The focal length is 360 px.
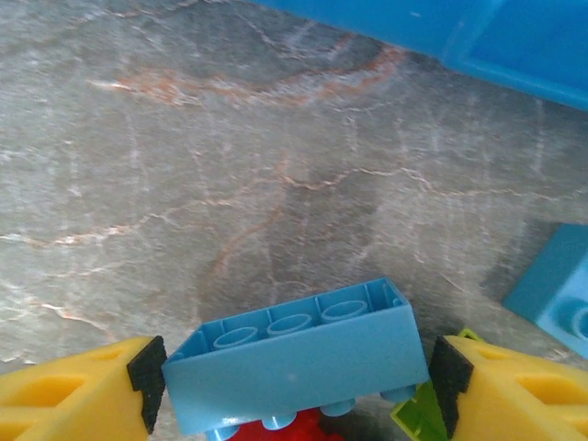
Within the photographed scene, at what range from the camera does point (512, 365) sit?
72 millimetres

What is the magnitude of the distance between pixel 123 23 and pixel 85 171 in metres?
0.05

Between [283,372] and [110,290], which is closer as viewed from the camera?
[283,372]

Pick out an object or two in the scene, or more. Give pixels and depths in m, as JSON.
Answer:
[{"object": "light blue lego", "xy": [294, 371], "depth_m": 0.084}]

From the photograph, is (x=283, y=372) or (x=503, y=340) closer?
(x=283, y=372)

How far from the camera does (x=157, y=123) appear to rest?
11.8 centimetres

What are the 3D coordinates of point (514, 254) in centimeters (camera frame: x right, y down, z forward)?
(6.7, 1.2, 11.1)

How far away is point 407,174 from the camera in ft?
0.37

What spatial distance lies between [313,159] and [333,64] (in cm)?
3.0

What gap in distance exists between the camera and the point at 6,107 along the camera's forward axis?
0.402 feet

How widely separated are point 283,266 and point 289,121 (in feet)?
0.15

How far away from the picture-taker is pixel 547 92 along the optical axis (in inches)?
3.36

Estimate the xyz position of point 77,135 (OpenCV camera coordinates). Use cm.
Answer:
(-7.5, -2.8, 12.1)

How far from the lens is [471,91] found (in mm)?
110

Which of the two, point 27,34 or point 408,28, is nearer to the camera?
point 408,28

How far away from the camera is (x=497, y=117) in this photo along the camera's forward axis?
110mm

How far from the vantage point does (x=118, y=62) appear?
0.389 ft

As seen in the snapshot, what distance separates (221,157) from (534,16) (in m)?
0.09
